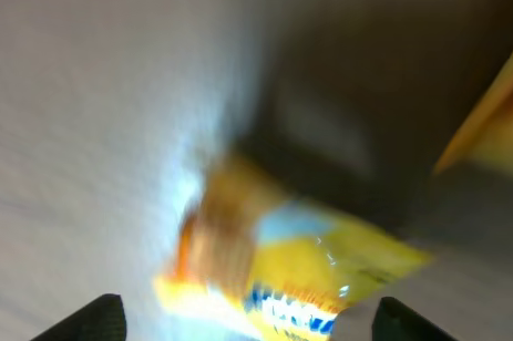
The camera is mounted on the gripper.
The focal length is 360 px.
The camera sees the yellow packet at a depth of 4.4 inches.
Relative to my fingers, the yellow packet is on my right.
